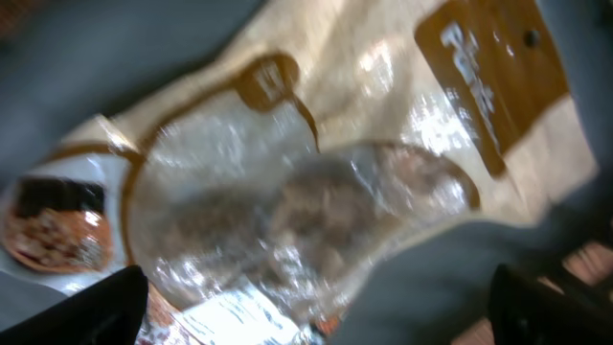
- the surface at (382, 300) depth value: 17.5 centimeters.
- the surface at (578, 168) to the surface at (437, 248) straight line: 8.2 centimeters.
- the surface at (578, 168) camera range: 15.7 centimeters.
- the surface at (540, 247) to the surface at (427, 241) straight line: 6.4 centimeters.
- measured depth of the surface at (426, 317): 18.1 centimeters.
